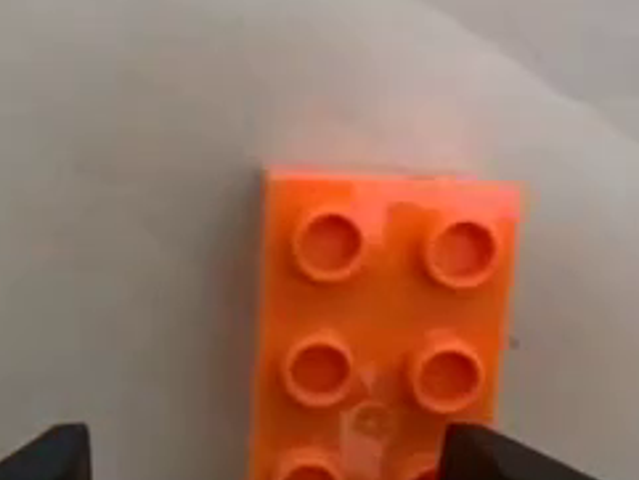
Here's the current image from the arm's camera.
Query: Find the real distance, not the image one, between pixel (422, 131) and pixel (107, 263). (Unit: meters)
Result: 0.050 meters
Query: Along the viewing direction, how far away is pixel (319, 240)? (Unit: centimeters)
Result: 11.4 centimeters
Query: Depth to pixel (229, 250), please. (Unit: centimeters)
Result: 12.7 centimeters
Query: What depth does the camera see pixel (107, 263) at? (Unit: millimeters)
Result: 125 millimeters
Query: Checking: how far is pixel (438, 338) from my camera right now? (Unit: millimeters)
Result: 117 millimeters
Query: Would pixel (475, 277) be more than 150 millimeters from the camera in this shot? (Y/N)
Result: N
